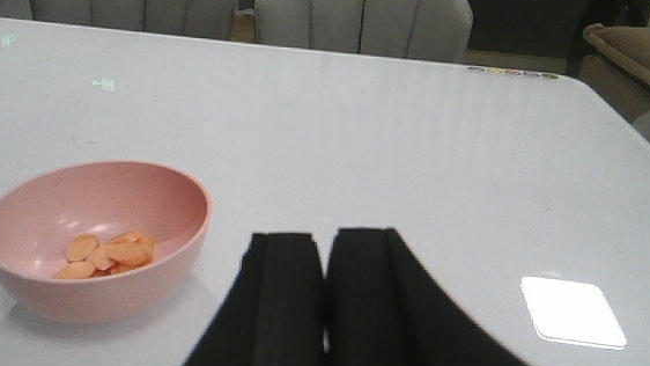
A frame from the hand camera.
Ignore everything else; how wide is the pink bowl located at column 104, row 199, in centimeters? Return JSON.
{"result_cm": 13.1}
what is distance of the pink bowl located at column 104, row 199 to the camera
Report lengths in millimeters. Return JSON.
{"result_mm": 412}
